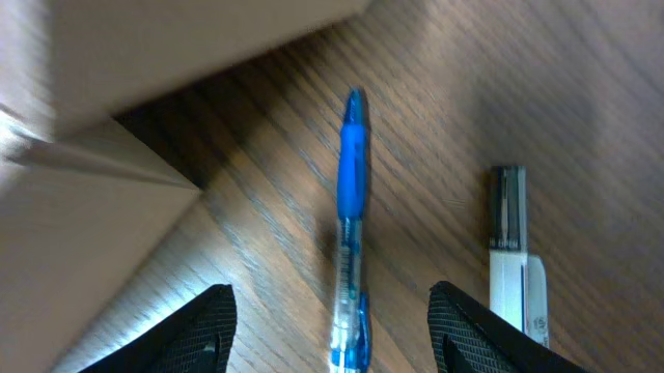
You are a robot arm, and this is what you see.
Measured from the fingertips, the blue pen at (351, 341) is 0.055 m away.
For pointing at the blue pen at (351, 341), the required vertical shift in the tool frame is down.
